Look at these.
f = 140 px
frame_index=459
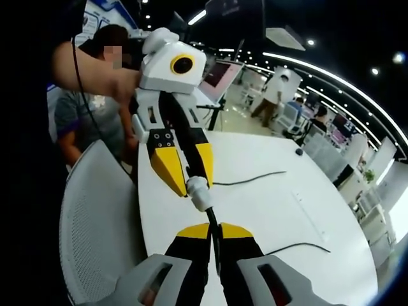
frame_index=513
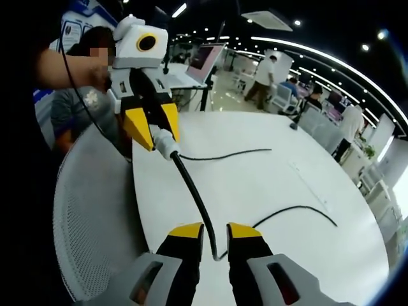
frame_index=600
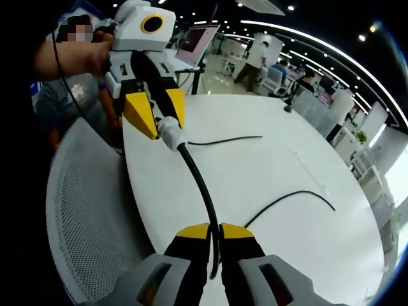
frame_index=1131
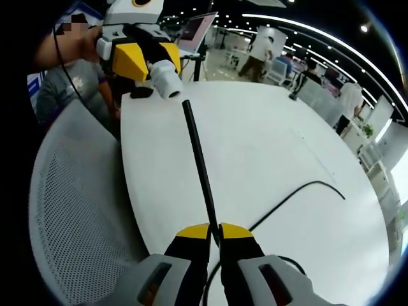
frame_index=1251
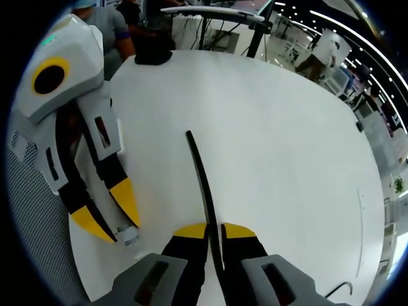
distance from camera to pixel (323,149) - 0.201 m
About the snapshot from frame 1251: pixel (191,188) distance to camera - 0.134 m
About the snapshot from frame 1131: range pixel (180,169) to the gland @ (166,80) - 0.213 m
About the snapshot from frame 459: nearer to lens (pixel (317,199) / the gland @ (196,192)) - The gland @ (196,192)
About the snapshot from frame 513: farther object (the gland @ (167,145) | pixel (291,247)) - Pixel (291,247)
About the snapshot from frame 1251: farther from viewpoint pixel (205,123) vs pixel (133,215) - Pixel (205,123)
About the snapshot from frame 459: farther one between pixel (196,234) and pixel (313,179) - Pixel (313,179)
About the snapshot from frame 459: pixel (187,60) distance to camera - 0.115 m
